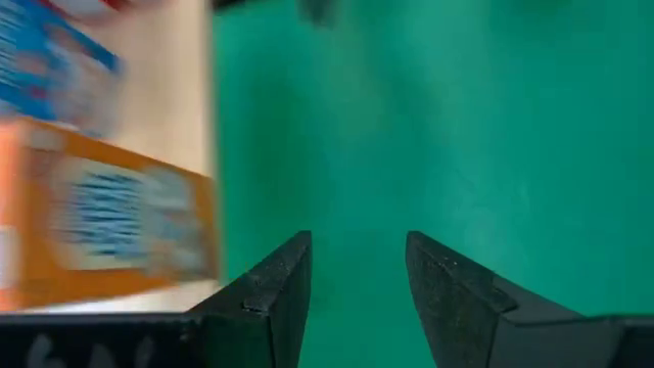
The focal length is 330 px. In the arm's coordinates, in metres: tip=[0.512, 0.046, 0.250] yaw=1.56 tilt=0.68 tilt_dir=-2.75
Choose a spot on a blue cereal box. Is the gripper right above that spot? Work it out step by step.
Blue cereal box: at (59, 71)
Going straight down, the gripper lands at: (413, 267)
Gap right in the picture ~ -0.212 m
Gap up in the picture ~ 0.127 m
Picture right, in the arm's axes = (cos(yaw), sin(yaw)) = (cos(1.56), sin(1.56)) = (0.011, 1.000)
Picture up, in the arm's axes = (-sin(yaw), cos(yaw)) = (-1.000, 0.011)
Move = gap right * picture right + gap up * picture up = -0.212 * (0.011, 1.000) + 0.127 * (-1.000, 0.011) = (-0.129, -0.211) m
Goal = tip + move = (0.512, 0.046) + (-0.129, -0.211) = (0.383, -0.165) m
Distance to move = sqrt((-0.129)**2 + (-0.211)**2) = 0.247 m
Lined up (within 0.02 m)? 0.247 >= 0.02, so no
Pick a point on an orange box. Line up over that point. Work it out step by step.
Orange box: at (107, 235)
Going straight down, the gripper lands at: (413, 267)
Gap right in the picture ~ -0.121 m
Gap up in the picture ~ 0.009 m
Picture right, in the arm's axes = (cos(yaw), sin(yaw)) = (cos(1.56), sin(1.56)) = (0.011, 1.000)
Picture up, in the arm's axes = (-sin(yaw), cos(yaw)) = (-1.000, 0.011)
Move = gap right * picture right + gap up * picture up = -0.121 * (0.011, 1.000) + 0.009 * (-1.000, 0.011) = (-0.010, -0.121) m
Goal = tip + move = (0.512, 0.046) + (-0.010, -0.121) = (0.502, -0.075) m
Distance to move = sqrt((-0.010)**2 + (-0.121)**2) = 0.121 m
Lined up already (within 0.02 m)? 0.121 >= 0.02, so no
